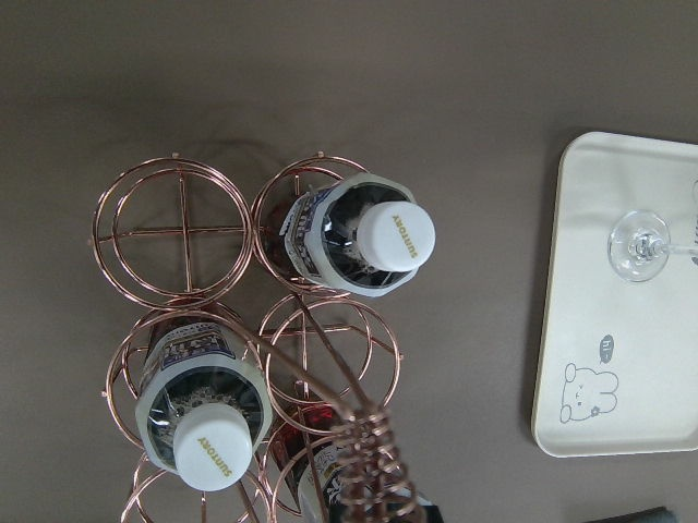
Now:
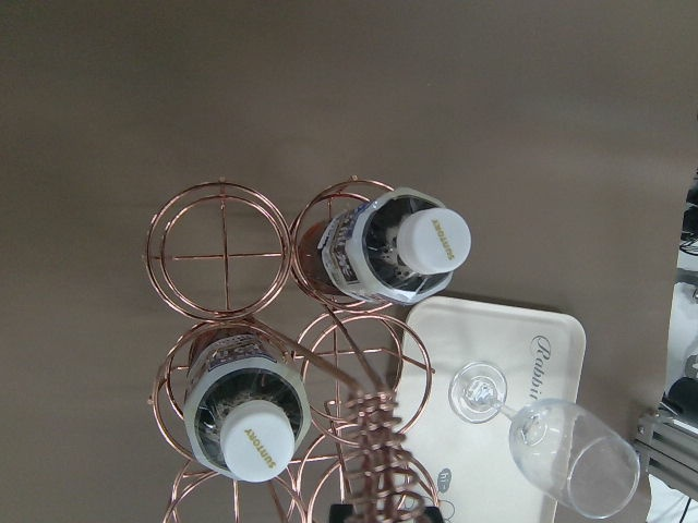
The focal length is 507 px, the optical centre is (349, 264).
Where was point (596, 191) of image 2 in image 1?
out of view
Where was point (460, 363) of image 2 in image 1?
[619, 213]
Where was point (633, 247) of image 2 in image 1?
out of view
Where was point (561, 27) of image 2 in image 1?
out of view
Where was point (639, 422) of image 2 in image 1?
out of view
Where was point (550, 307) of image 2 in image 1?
out of view
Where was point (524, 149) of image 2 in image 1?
out of view
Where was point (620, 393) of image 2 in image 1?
out of view
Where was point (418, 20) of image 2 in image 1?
out of view
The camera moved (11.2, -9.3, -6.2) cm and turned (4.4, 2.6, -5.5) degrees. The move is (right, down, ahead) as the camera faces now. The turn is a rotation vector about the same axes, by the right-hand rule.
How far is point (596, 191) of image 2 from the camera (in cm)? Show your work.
In image 1: out of view, so can't triangulate
Depth by eye: about 57.4 cm
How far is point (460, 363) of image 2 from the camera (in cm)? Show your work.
In image 1: (619, 213)
Lens distortion: small
With the camera's turn undone = (619, 213) rotated by (-4.4, -2.6, 5.5) degrees = (591, 277)
Disparity in x = 591 - 460 = 131 px
Pixels from centre = 591 - 349 = 242 px
Depth = (focal length * move right - pixels from centre * move ahead) / disparity = (507 * 11.2 - 242 * (-6.2)) / 131 = (5678.4 - (-1500.4)) / 131 = 7178.8 / 131 = 54.8 cm
